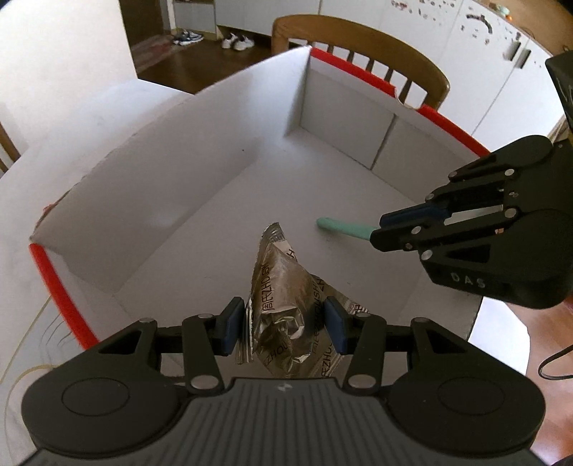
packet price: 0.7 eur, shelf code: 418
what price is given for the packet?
the packet's price is given as 0.7 eur.

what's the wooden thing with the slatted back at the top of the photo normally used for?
it's a chair, so it's normally used for sitting on.

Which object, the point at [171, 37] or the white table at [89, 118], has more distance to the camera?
the point at [171, 37]

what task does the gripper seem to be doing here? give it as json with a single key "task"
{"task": "handling a crumpled shiny packet inside an open box"}

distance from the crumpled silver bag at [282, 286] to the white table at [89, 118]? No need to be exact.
395 millimeters

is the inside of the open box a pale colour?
yes, it's pale

